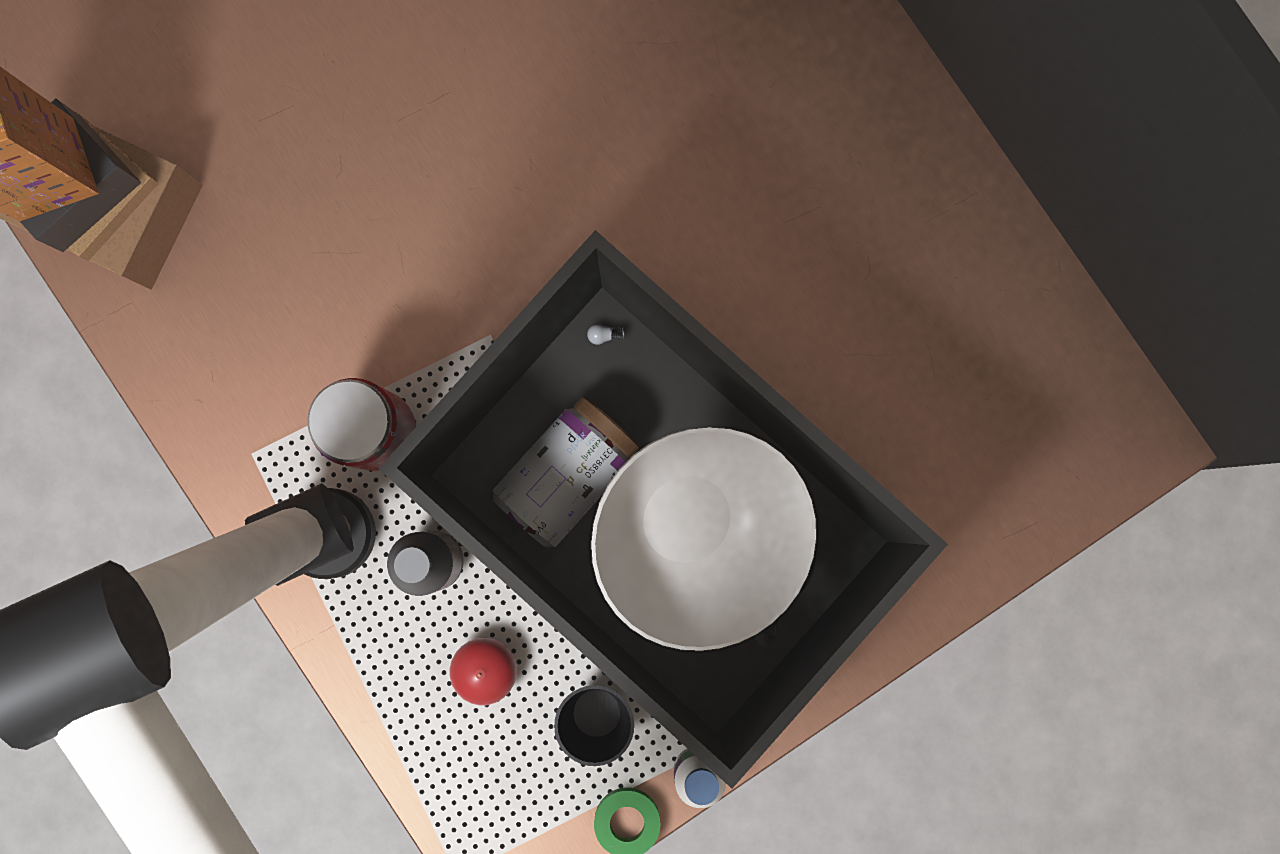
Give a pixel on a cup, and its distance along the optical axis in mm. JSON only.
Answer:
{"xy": [594, 725], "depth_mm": 1461}

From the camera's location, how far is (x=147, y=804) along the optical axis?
2.417 ft

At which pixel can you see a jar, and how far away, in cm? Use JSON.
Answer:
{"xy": [358, 423], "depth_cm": 133.4}

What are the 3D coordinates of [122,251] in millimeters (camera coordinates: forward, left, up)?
(1404, 463, 157)

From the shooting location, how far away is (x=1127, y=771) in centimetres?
220.1

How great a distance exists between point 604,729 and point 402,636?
208mm

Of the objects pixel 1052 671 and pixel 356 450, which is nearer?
pixel 356 450

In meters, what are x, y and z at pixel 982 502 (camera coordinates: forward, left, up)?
(1.480, -0.323, -0.071)

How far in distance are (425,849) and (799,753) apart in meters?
0.86

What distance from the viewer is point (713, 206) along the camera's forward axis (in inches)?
58.92

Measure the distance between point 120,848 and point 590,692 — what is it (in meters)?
1.05

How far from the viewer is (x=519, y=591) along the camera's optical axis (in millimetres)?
1253

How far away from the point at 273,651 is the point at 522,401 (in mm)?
900

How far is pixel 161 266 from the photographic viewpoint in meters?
1.49

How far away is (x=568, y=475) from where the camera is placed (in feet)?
4.59

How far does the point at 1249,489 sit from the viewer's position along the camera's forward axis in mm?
2225

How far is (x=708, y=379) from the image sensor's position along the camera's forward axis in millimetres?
1460

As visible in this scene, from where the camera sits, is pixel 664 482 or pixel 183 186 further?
pixel 183 186

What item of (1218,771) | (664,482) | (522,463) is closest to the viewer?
(664,482)
